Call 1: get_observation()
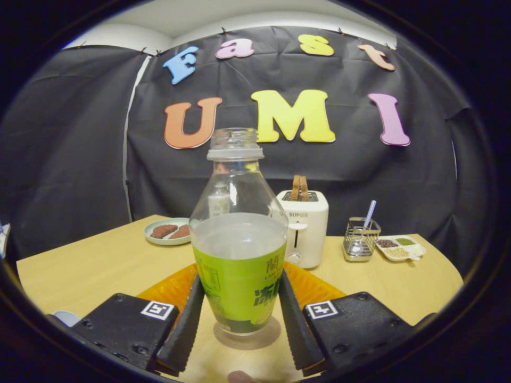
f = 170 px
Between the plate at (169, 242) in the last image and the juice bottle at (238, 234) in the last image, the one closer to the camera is the juice bottle.
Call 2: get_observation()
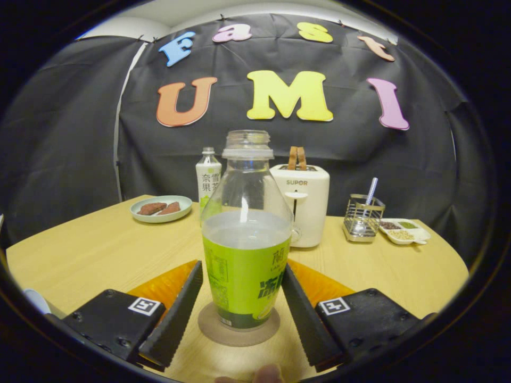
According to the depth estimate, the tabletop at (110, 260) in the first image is 300 mm from the camera.
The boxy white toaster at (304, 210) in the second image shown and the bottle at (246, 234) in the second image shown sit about 221 mm from each other.
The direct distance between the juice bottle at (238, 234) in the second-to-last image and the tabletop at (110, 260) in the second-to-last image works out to 475 mm.
